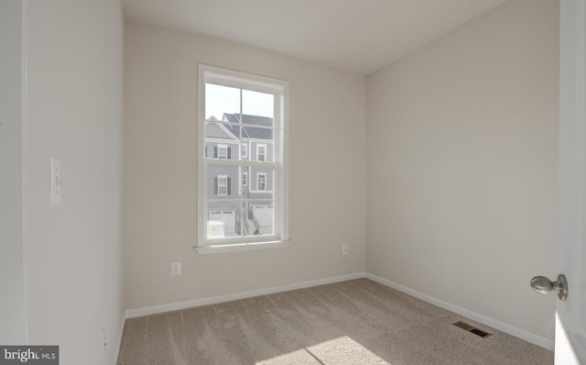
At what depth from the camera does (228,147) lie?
10.8 feet

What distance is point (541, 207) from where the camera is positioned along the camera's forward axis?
2.25 metres

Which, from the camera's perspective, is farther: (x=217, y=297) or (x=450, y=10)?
(x=217, y=297)

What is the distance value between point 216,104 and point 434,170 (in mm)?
2372

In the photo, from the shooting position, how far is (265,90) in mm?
3477

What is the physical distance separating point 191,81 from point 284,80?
3.39 feet

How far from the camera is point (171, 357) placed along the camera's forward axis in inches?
82.7

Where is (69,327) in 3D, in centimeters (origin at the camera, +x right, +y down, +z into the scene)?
(-69, 45, 93)

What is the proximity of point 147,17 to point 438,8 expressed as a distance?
2.54 meters

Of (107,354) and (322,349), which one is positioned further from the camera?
(322,349)

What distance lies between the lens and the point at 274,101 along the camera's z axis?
3.53 metres

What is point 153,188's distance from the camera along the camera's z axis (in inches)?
111

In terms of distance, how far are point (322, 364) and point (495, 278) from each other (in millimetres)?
1644

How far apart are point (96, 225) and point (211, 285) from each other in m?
1.86

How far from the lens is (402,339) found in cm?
233

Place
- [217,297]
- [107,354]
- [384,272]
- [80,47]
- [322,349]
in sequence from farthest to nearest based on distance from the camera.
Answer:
[384,272] → [217,297] → [322,349] → [107,354] → [80,47]

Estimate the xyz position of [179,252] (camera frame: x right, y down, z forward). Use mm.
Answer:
(-1096, 679, 2930)

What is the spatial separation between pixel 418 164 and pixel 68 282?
314cm

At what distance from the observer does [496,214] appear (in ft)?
8.34

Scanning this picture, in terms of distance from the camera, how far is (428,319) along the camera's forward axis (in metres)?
2.69

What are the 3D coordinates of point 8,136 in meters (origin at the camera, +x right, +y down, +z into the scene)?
(-0.51, -0.08, 0.55)

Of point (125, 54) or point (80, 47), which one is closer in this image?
point (80, 47)

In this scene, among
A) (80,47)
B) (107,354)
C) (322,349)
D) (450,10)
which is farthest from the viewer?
(450,10)
